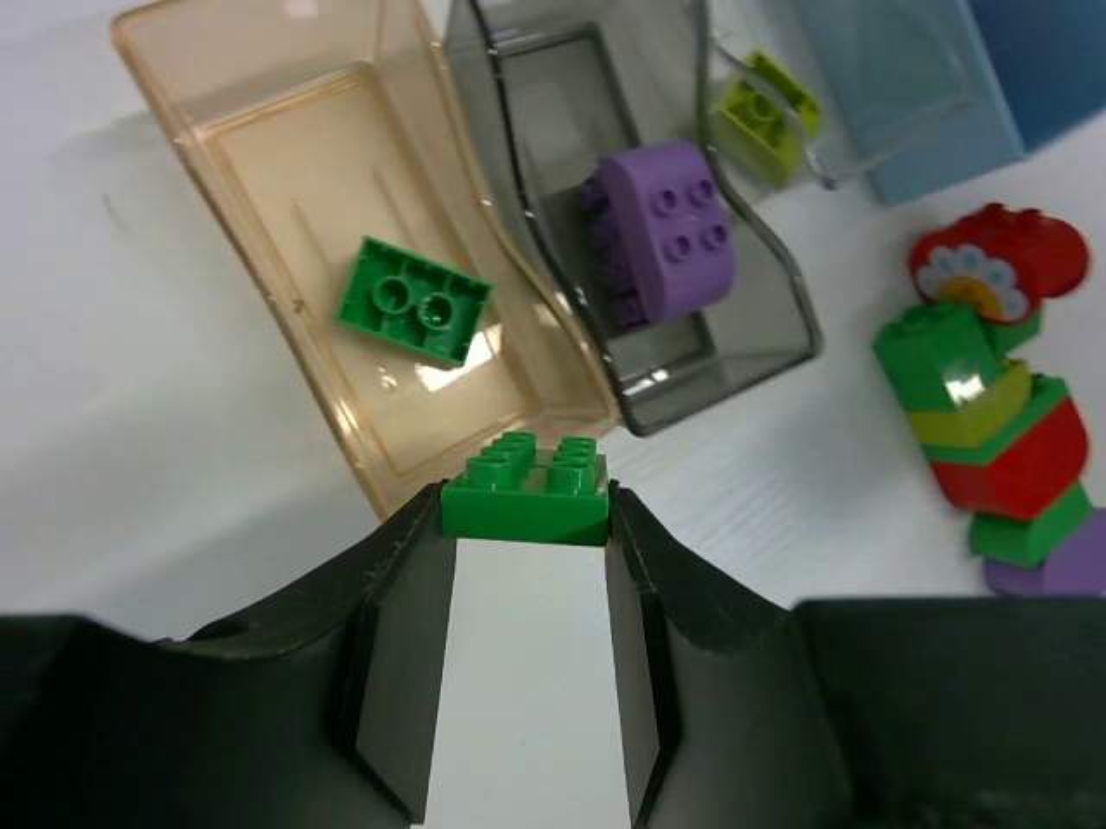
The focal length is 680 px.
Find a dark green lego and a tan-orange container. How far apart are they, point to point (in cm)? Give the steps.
Dark green lego: at (524, 491), depth ≈ 12.9 cm
Tan-orange container: at (260, 106), depth ≈ 24.1 cm
Offset in the image plane ≈ 16.1 cm
Depth offset = 24.1 - 12.9 = 11.2 cm
Distance = √(offset in the image plane² + depth offset²) = √(16.1² + 11.2²) = 19.6 cm
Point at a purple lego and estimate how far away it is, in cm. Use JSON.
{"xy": [667, 227], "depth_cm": 23.1}
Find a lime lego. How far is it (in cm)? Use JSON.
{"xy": [771, 109], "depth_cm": 27.5}
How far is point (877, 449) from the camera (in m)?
0.32
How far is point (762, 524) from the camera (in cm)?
30.6
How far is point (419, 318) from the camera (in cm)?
24.1
